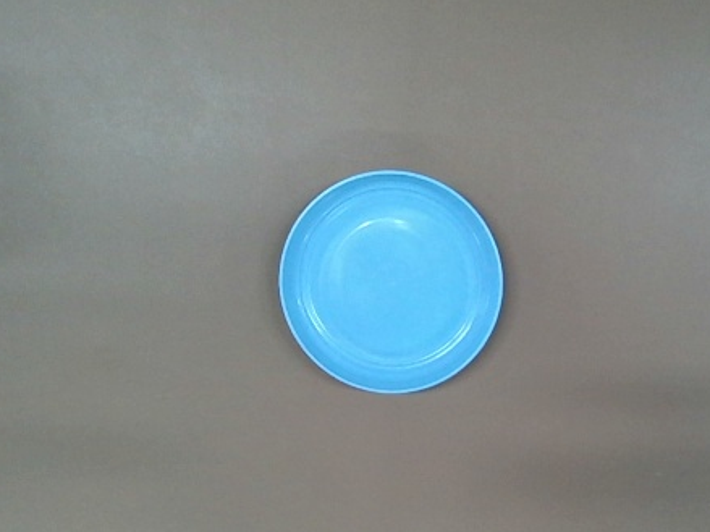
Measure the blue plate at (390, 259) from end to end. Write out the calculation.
Actual size ~ 19.9 cm
Opposite edges: (391, 170), (391, 392)
Apparent size = 392 - 170 = 222 px
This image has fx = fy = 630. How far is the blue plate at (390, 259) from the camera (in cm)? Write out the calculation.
Depth = focal length * actual size / apparent size = 630 * 19.9 / 222 = 56.5 cm
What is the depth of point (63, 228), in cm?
56.6
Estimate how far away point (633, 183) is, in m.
0.567
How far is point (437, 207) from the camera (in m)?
0.563
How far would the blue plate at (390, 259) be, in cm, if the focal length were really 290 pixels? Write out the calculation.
Depth = focal length * actual size / apparent size = 290 * 19.9 / 222 = 26.0 cm
